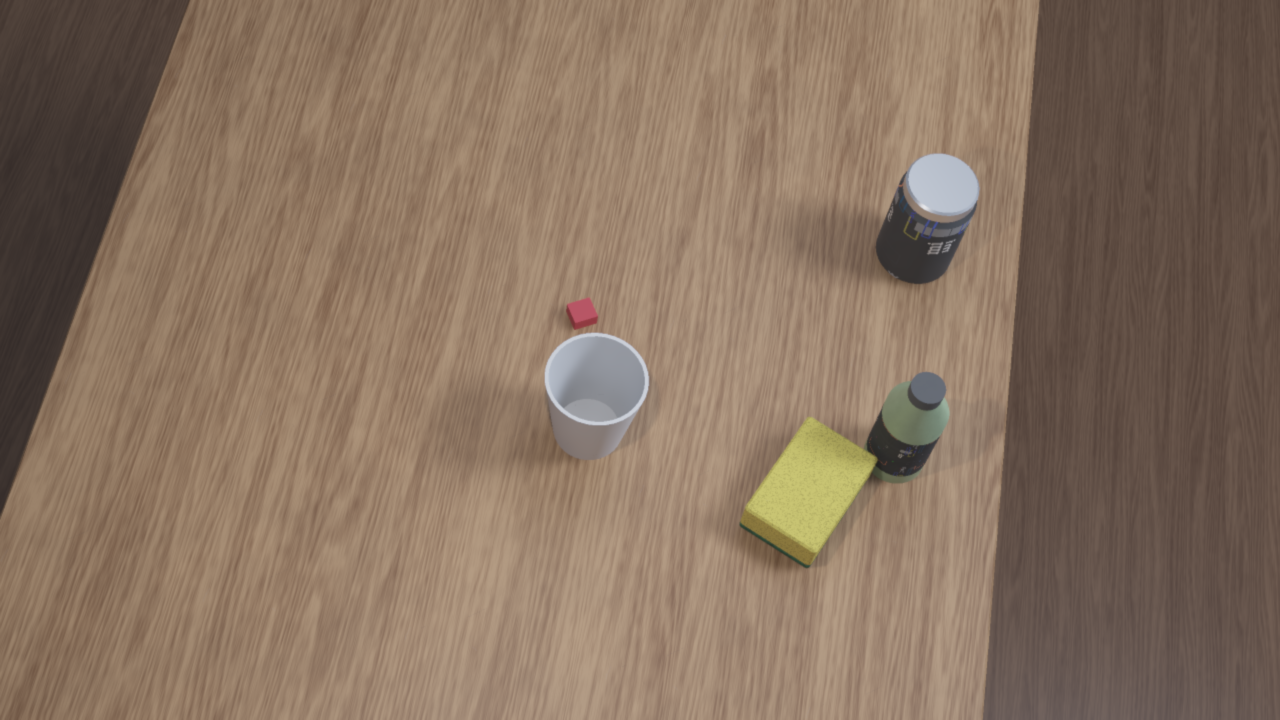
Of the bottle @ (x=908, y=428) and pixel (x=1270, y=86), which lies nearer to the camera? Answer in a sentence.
Measured from the camera, the closer of the bottle @ (x=908, y=428) and pixel (x=1270, y=86) is the bottle @ (x=908, y=428).
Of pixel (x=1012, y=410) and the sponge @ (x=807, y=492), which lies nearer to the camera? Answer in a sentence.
Measured from the camera, the closer of pixel (x=1012, y=410) and the sponge @ (x=807, y=492) is the sponge @ (x=807, y=492).
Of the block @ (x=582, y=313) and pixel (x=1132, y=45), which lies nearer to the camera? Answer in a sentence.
Measured from the camera, the closer of the block @ (x=582, y=313) and pixel (x=1132, y=45) is the block @ (x=582, y=313).
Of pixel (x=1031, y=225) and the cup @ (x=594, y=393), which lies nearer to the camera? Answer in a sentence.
Measured from the camera, the closer of pixel (x=1031, y=225) and the cup @ (x=594, y=393) is the cup @ (x=594, y=393).
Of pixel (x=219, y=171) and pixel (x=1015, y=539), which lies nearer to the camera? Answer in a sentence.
Measured from the camera, the closer of pixel (x=219, y=171) and pixel (x=1015, y=539) is pixel (x=219, y=171).
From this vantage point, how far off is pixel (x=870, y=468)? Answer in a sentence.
The distance between the camera and pixel (x=870, y=468) comes out to 1.64 m.
